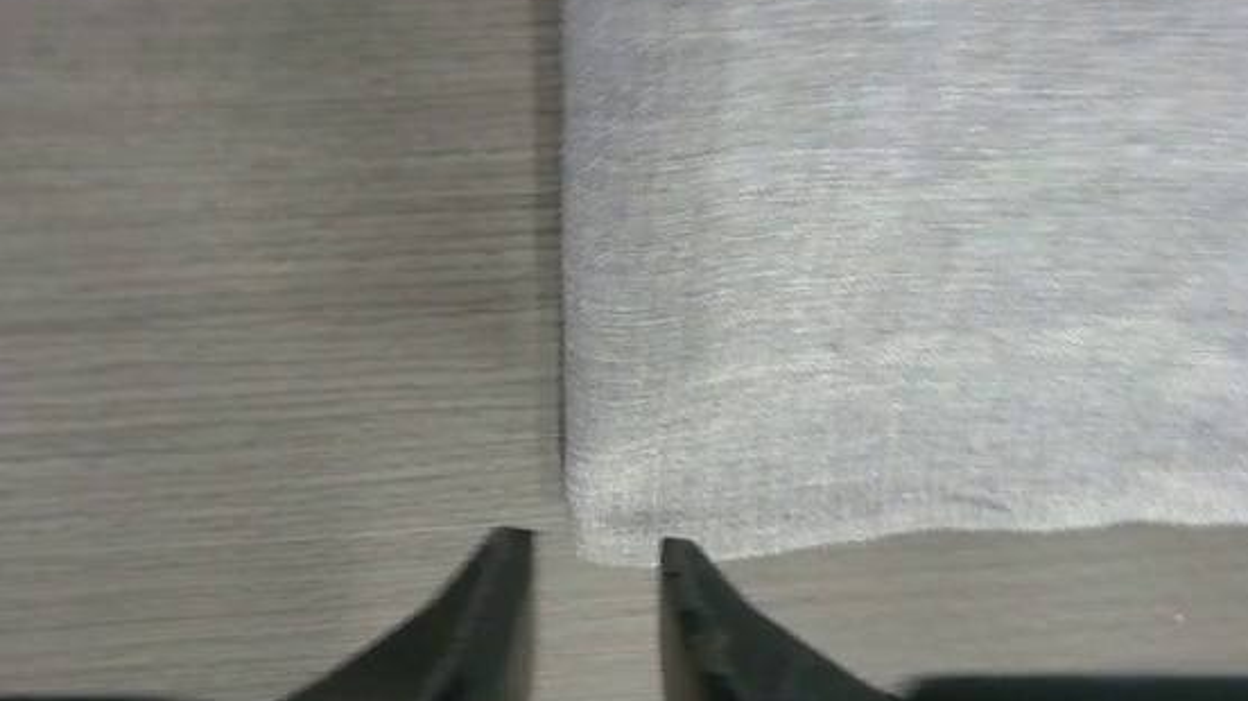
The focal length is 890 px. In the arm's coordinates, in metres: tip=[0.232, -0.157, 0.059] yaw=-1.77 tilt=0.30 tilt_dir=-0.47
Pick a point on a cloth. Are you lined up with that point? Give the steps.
Cloth: pixel (952, 211)
Spot straight below the gripper: (578, 408)
Offset right in the picture ≈ 0.070 m
Offset up in the picture ≈ 0.044 m
Picture right, in the arm's axes = (cos(yaw), sin(yaw)) = (cos(-1.77), sin(-1.77)) = (-0.198, -0.980)
Picture up, in the arm's axes = (-sin(yaw), cos(yaw)) = (0.980, -0.198)
Move = offset right · picture right + offset up · picture up = 0.070 · (-0.198, -0.980) + 0.044 · (0.980, -0.198) = (0.029, -0.077) m
Goal = tip + move = (0.232, -0.157) + (0.029, -0.077) = (0.261, -0.234) m
Distance to move = √(0.029² + (-0.077)²) = 0.082 m
Lined up (within 0.02 m)? 0.082 ≥ 0.02, so no
